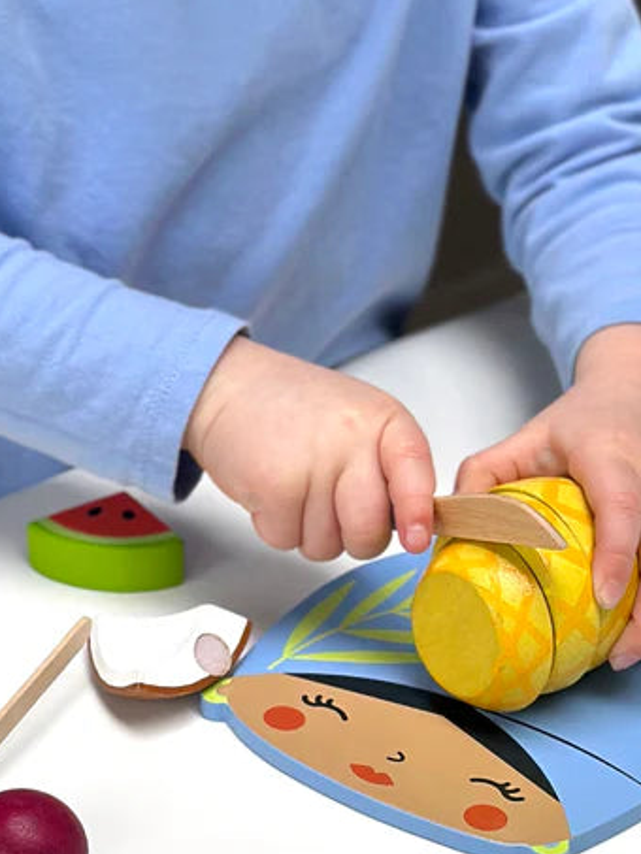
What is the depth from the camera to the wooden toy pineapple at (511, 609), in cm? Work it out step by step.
Edge pixels: (450, 697), (634, 566)
Actual size across the line of sight ~ 6.7 cm
Size in the image = sqrt((634 - 450)**2 + (697 - 566)**2) = 226 px
Focal length ~ 1800 px
Distance = focal length * actual size / size in the image = 1800 * 6.7 / 226 = 53.4 cm
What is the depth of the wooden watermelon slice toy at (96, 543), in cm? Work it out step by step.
Edge pixels: (26, 544), (183, 544)
Actual size across the line of sight ~ 5.4 cm
Size in the image = 183 - 26 = 157 px
Distance = focal length * actual size / size in the image = 1800 * 5.4 / 157 = 61.9 cm
